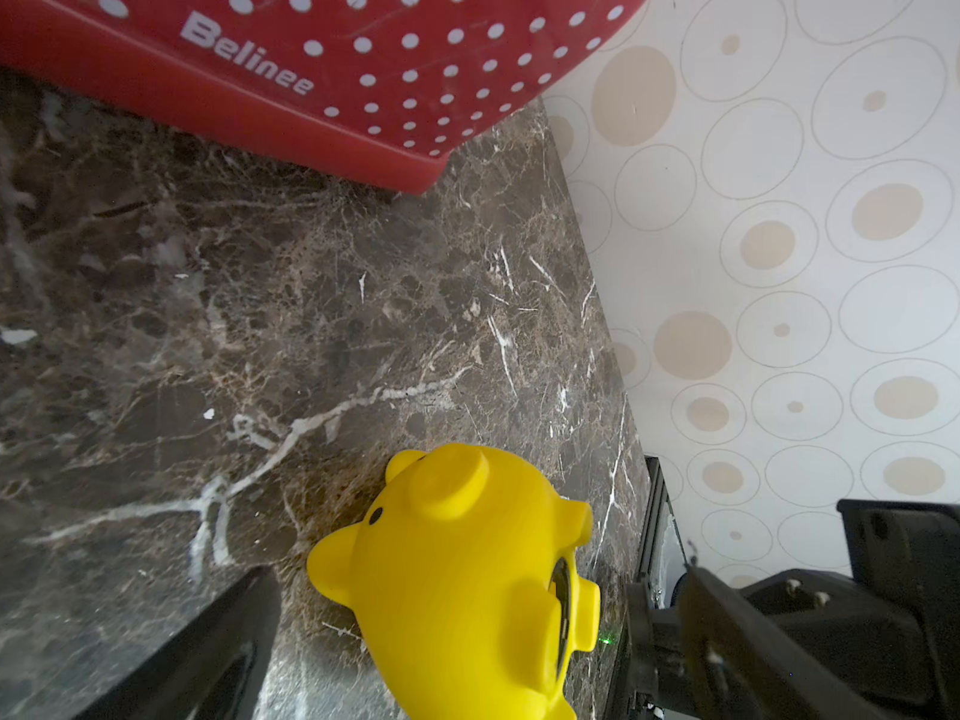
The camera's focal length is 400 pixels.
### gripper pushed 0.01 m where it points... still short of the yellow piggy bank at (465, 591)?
Yes

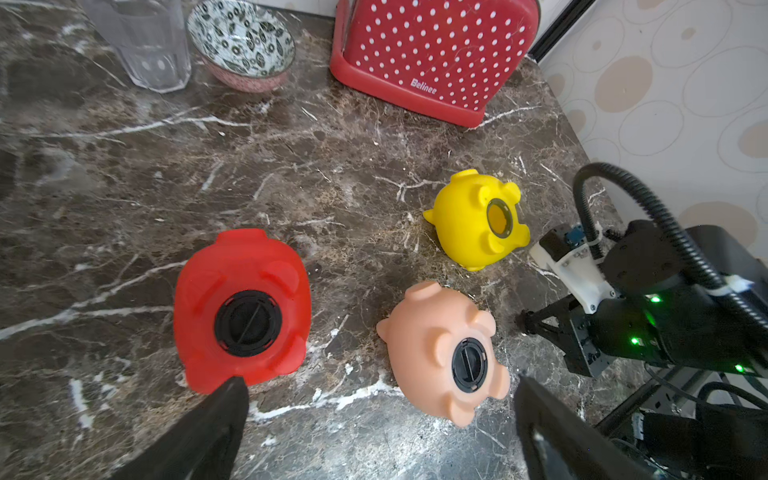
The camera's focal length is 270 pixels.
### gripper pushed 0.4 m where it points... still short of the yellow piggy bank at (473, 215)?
No

